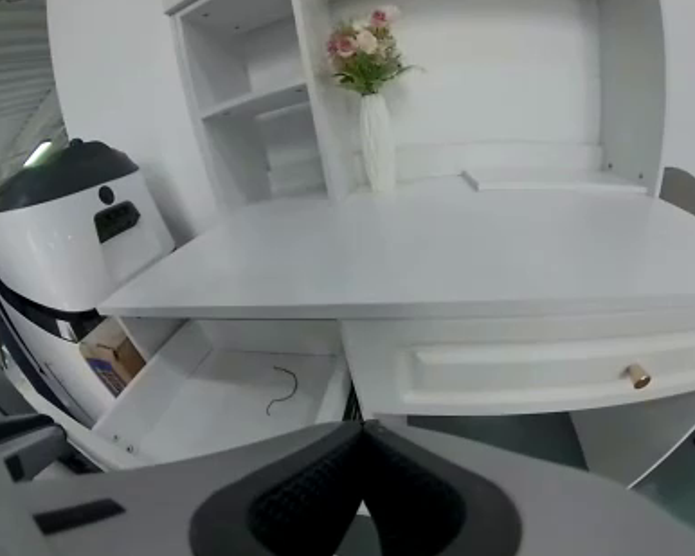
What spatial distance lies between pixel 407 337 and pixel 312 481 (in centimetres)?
17.4

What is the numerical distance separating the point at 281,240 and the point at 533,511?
0.41 m

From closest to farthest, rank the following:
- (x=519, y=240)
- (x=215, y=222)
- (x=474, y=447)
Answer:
(x=474, y=447) < (x=519, y=240) < (x=215, y=222)

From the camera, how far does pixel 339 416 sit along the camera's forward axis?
284 millimetres

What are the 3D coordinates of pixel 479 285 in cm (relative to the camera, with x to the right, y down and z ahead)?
(11.1, 0.5, 21.4)

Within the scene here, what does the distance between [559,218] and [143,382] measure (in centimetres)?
67.6

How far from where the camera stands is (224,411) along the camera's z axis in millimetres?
386

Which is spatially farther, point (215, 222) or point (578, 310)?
point (215, 222)

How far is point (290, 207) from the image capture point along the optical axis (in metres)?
0.60

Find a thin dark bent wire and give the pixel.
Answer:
[296,384]

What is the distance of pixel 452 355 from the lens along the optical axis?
0.23m

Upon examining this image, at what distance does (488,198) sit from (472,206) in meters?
0.06

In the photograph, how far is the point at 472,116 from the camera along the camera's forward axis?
61.6cm

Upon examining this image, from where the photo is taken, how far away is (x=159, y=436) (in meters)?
0.35

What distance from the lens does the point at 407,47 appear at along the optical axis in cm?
57.0

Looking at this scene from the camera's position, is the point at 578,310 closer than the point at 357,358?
Yes

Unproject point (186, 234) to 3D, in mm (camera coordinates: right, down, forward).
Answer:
(-648, -178, 1020)

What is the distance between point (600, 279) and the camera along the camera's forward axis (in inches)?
7.41
